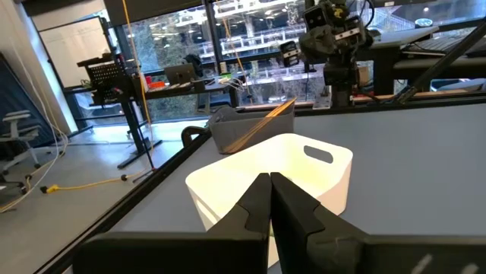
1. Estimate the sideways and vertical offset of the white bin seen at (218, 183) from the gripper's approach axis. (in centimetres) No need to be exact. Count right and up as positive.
(-5, -13)
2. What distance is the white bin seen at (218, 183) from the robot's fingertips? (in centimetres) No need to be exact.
26
